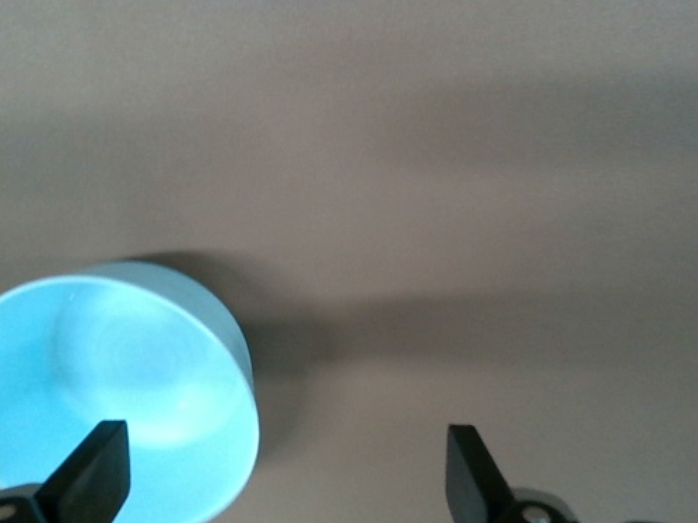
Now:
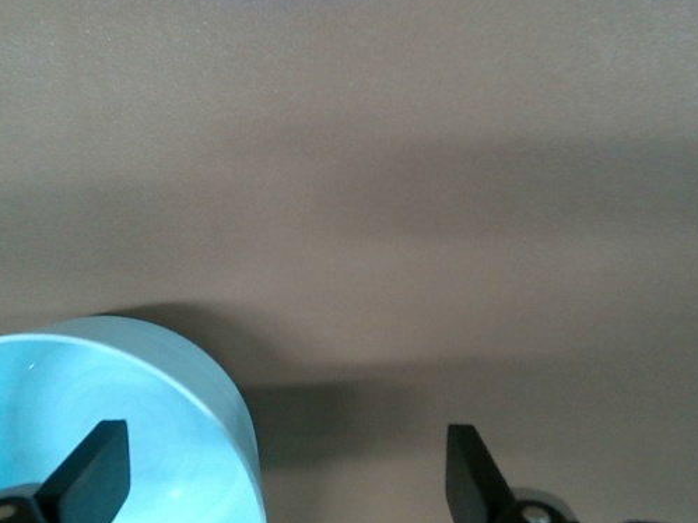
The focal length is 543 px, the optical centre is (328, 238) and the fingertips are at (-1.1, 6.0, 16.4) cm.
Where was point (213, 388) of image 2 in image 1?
[218, 321]
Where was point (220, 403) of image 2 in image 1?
[224, 334]
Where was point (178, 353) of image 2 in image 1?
[189, 292]
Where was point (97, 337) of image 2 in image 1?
[121, 277]
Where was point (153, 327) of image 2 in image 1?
[168, 271]
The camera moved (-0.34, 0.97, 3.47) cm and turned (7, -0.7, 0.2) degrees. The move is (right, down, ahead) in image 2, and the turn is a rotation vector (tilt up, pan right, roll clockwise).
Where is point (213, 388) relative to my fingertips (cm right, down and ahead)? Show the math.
In image 1: (218, 321)
Lens distortion: small
Without the rotation = (218, 321) rotated by (-7, 0.7, -0.2) degrees = (222, 391)
Parallax in x = 222 - 213 = 9 px, too small to triangulate
Depth by eye ~ 16.1 cm
Right of the camera = (x - centre x) * depth / focal length = (213 - 328) * 16.1 / 543 = -3.4 cm
Down from the camera = (y - centre y) * depth / focal length = (388 - 238) * 16.1 / 543 = 4.4 cm
From the fingertips = (right, down, depth) - fingertips = (-3.4, 4.4, 16.1) - (-1.1, 6.0, 16.4) = (-2.3, -1.6, -0.3) cm
Between the fingers? maybe
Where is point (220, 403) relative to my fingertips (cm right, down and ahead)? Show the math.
In image 1: (224, 334)
Lens distortion: small
Without the rotation = (224, 334) rotated by (-7, 0.7, -0.2) degrees = (228, 404)
Parallax in x = 228 - 220 = 8 px, too small to triangulate
Depth by eye ~ 15.7 cm
Right of the camera = (x - centre x) * depth / focal length = (220 - 328) * 15.7 / 543 = -3.1 cm
Down from the camera = (y - centre y) * depth / focal length = (403 - 238) * 15.7 / 543 = 4.8 cm
From the fingertips = (right, down, depth) - fingertips = (-3.1, 4.8, 15.7) - (-1.1, 6.0, 16.4) = (-2.0, -1.2, -0.7) cm
Between the fingers? maybe
